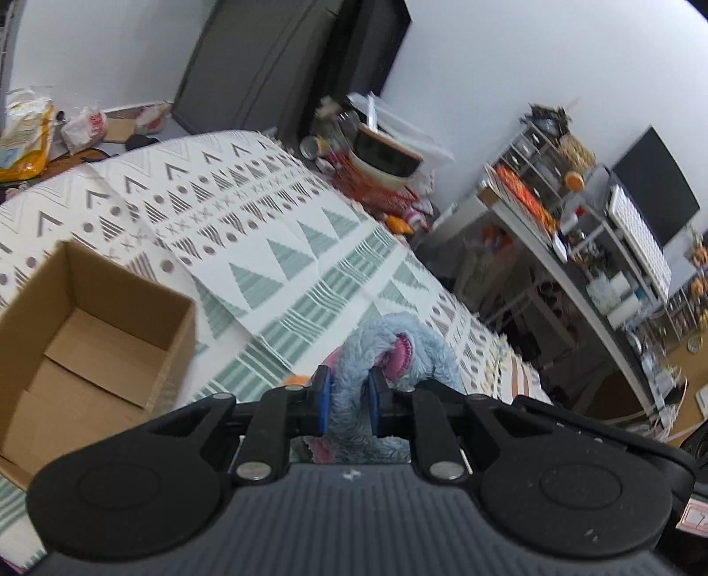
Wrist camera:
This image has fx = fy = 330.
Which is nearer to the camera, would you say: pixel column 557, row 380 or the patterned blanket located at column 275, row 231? patterned blanket located at column 275, row 231
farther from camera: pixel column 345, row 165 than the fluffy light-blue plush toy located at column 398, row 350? yes
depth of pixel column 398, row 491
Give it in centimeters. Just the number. 5.4
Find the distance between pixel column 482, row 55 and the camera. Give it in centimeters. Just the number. 76.6
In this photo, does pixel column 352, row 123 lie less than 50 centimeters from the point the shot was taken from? no
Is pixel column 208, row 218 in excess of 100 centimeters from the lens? no
